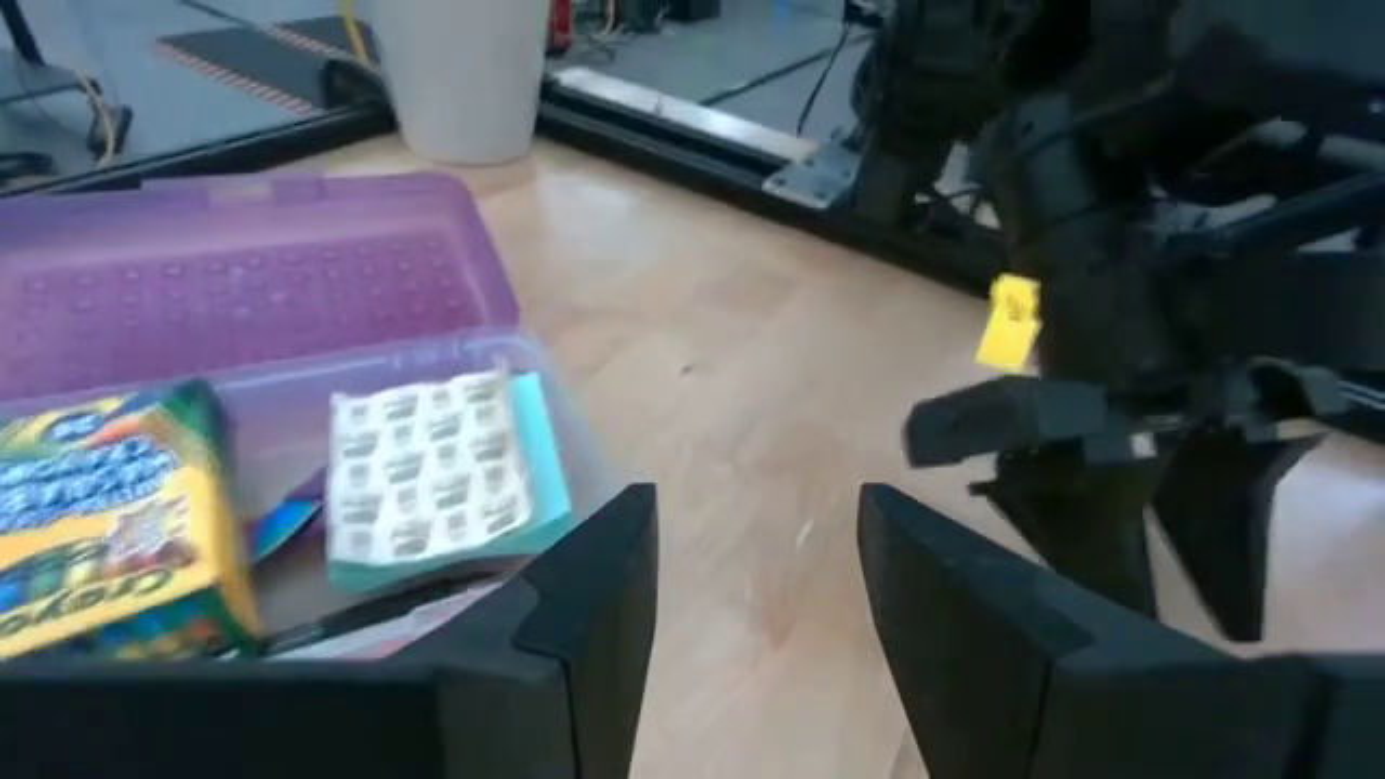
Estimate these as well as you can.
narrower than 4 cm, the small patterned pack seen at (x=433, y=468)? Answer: No.
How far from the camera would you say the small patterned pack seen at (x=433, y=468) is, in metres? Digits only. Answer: 0.240
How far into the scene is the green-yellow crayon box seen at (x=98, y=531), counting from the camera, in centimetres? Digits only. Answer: 19.7
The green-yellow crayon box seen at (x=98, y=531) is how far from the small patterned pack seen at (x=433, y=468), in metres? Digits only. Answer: 0.092
